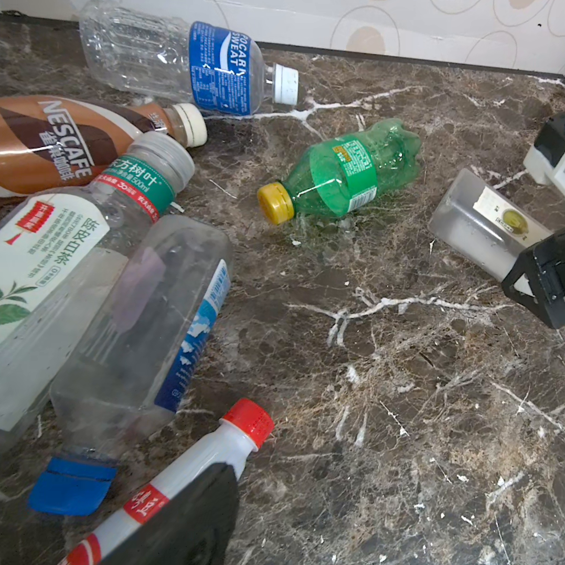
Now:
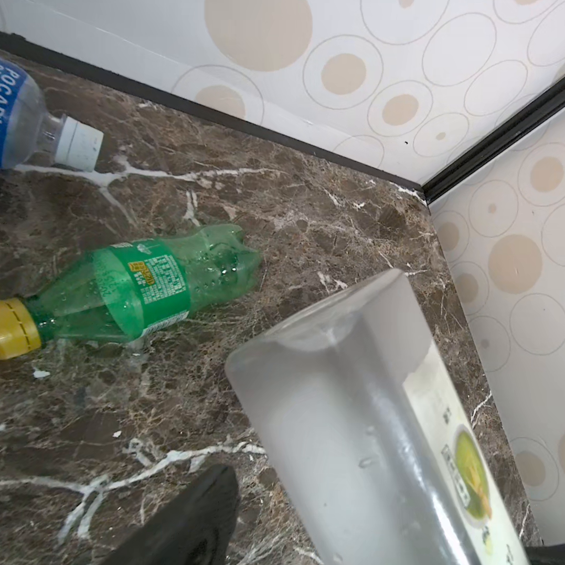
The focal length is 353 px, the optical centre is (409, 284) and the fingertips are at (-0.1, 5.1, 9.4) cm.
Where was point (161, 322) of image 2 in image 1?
[360, 195]
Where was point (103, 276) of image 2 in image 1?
[319, 160]
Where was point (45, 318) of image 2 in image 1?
[294, 193]
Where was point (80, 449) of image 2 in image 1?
[327, 290]
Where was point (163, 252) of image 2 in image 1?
[352, 139]
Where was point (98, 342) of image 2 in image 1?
[323, 223]
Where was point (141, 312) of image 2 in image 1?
[346, 183]
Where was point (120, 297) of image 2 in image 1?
[331, 173]
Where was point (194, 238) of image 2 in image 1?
[372, 131]
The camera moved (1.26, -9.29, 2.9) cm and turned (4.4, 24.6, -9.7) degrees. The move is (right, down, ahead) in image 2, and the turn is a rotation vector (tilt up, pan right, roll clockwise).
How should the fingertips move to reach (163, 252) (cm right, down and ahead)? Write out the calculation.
Match in image 1: (352, 139)
Lens distortion: small, but non-square pixels can throw off triangulation
Depth by eye ≈ 24.4 cm
Right of the camera = (x - centre x) * depth / focal length = (163 - 409) * 24.4 / 353 = -17.0 cm
Down from the camera = (y - centre y) * depth / focal length = (252 - 284) * 24.4 / 353 = -2.2 cm
From the fingertips = (right, down, depth) - fingertips = (-17.0, -2.2, 24.4) - (-0.1, 5.1, 9.4) = (-16.9, -7.3, 15.0) cm
If I closed now, would that point be between the fingertips? no
